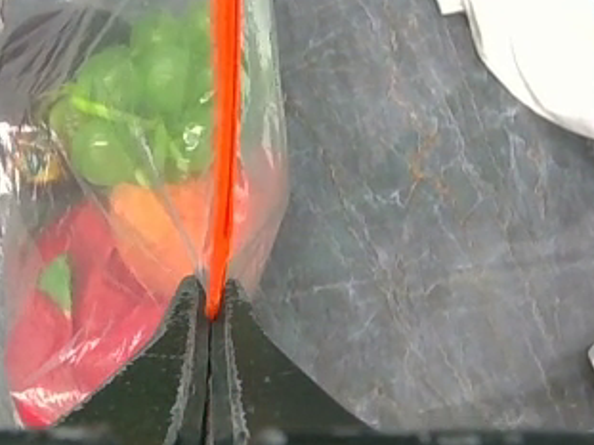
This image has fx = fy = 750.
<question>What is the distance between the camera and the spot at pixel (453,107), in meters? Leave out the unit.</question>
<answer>0.468</answer>
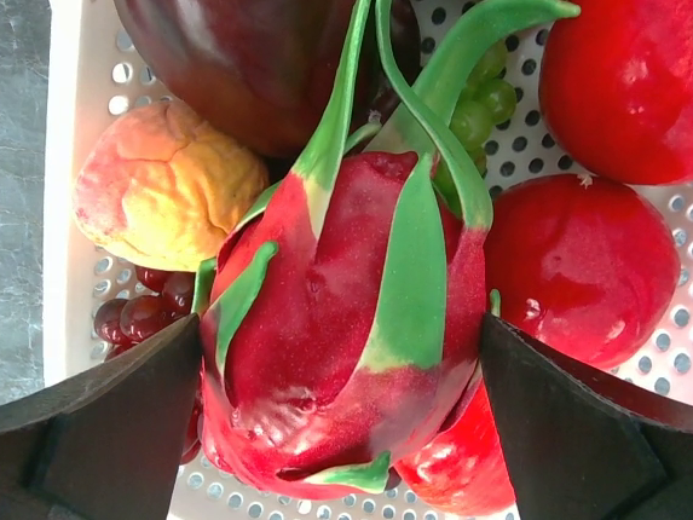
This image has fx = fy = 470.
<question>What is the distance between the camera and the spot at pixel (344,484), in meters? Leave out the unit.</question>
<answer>0.120</answer>
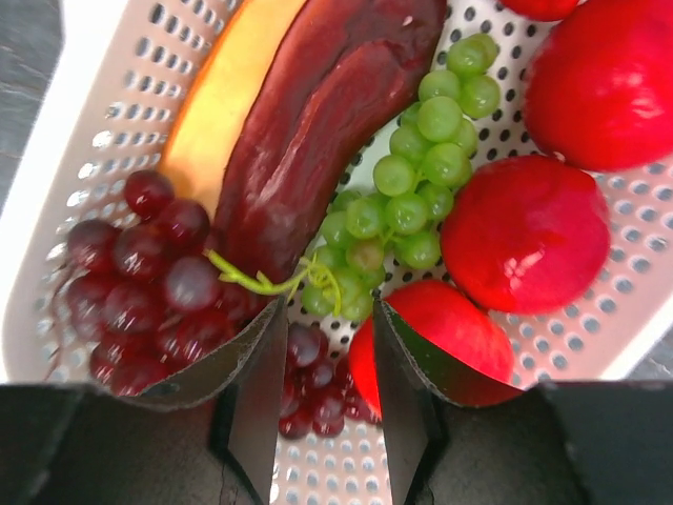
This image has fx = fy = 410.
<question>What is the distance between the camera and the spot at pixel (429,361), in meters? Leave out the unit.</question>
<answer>0.090</answer>
